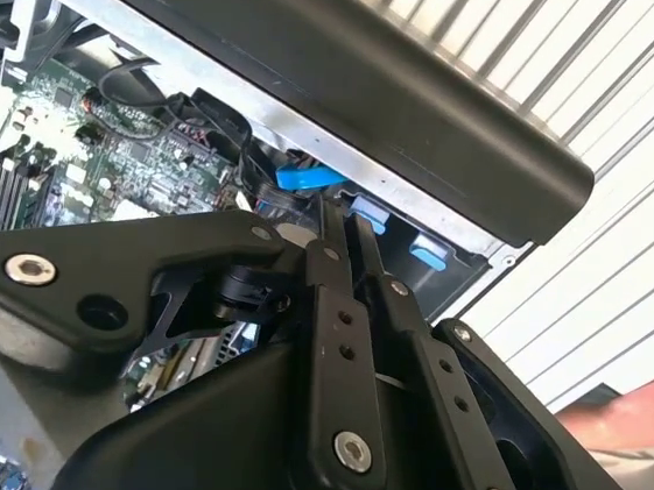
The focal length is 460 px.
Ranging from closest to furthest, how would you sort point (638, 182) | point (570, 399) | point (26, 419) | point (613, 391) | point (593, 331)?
point (26, 419), point (638, 182), point (593, 331), point (570, 399), point (613, 391)

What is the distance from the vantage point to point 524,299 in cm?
39.6

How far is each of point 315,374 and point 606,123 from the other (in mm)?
317

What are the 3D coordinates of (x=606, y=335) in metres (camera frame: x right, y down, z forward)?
(0.249, 0.081, 0.411)

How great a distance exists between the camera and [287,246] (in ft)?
0.397

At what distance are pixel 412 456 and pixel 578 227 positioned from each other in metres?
0.332

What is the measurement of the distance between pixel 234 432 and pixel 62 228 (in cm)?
4.6

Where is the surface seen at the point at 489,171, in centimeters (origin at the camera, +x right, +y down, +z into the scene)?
(5.8, -2.6, 16.5)

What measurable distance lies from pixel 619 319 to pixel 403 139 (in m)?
0.345

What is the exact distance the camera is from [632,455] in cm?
63.7

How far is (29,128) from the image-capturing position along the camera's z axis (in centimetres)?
33.1

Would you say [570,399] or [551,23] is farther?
[570,399]

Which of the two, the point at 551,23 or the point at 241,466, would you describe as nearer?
the point at 241,466

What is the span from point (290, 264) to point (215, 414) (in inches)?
1.99

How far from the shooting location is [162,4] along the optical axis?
5.55 inches

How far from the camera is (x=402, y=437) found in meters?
0.082

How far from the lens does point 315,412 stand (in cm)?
6.9

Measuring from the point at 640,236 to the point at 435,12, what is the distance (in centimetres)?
23.4

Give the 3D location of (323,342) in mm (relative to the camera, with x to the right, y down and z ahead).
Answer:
(-1, 18, 84)

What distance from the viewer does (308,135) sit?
0.162 metres

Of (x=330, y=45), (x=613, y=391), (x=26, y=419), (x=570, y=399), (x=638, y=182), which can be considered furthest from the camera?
(x=613, y=391)

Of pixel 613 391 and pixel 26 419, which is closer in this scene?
pixel 26 419

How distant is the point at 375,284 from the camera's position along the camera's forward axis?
126 mm
